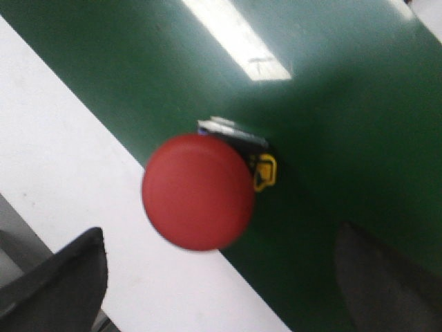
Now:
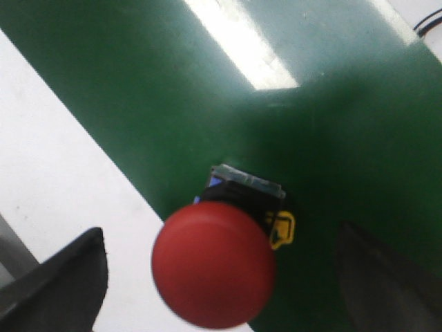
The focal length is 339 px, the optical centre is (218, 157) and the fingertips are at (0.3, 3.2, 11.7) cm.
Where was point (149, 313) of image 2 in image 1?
[156, 290]
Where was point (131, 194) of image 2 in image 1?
[135, 175]
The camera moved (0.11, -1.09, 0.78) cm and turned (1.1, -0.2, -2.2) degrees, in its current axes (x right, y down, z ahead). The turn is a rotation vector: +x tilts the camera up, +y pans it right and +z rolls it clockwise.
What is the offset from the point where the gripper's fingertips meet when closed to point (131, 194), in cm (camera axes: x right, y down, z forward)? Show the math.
Same point in image 1: (135, 175)
Lens distortion: small, but the shift is too small to rely on once the turn is undone
Depth: about 26.4 cm
Right of the camera = (x - centre x) * depth / focal length = (131 - 218) * 26.4 / 339 = -6.8 cm
Down from the camera = (y - centre y) * depth / focal length = (194 - 157) * 26.4 / 339 = 2.9 cm
From the fingertips = (right, down, depth) - fingertips = (-6.8, 2.9, 26.4) - (0.3, 3.2, 11.7) = (-7.1, -0.3, 14.7) cm
Between the fingers? no
